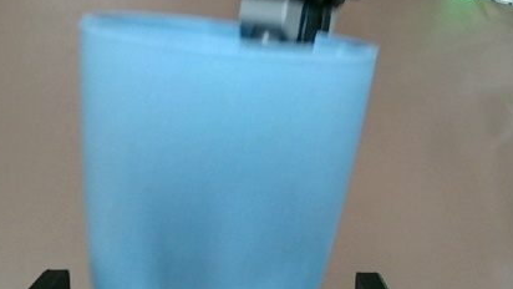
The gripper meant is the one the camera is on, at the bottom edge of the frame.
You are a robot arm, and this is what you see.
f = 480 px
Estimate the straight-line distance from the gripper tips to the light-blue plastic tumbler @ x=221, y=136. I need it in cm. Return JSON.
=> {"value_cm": 5.0}
